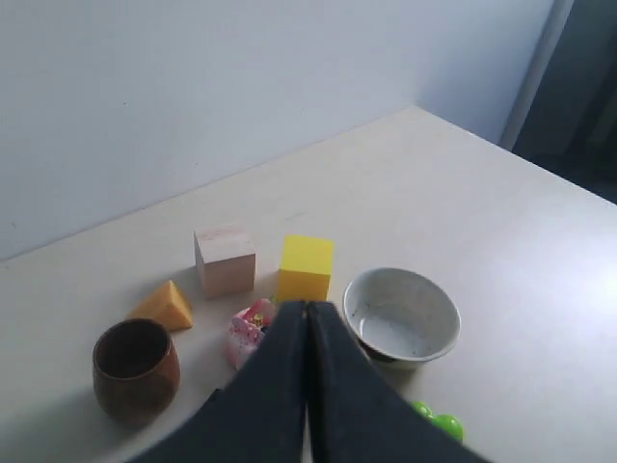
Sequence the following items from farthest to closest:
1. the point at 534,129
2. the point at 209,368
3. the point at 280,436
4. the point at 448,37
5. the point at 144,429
the point at 534,129 > the point at 448,37 > the point at 209,368 > the point at 144,429 > the point at 280,436

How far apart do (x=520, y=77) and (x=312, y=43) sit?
87.7 centimetres

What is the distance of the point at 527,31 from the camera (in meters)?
1.247

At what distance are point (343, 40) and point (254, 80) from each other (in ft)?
0.617

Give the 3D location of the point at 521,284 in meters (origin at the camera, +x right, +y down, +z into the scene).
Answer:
(0.289, 0.100, 0.644)

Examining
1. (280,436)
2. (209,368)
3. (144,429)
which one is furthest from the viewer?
(209,368)

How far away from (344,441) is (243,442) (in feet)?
0.043

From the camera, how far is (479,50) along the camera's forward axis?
1127 mm

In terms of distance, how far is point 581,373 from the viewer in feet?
1.768

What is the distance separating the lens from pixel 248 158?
0.788m

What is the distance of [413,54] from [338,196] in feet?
1.239

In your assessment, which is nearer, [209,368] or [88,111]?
[209,368]

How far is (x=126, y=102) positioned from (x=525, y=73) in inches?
47.13

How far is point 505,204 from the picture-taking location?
2.599ft

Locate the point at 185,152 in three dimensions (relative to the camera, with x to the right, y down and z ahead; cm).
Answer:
(-17.6, -8.3, 69.0)

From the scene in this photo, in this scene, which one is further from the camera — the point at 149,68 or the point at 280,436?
the point at 149,68

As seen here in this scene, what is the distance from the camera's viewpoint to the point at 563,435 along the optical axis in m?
0.478

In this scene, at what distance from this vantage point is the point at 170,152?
671mm

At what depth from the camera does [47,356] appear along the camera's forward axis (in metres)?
0.497

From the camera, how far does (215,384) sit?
48.7cm

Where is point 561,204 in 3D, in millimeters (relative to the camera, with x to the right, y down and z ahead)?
(428, -9, 804)

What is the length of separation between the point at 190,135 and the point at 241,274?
23.4cm

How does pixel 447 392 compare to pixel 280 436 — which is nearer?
pixel 280 436
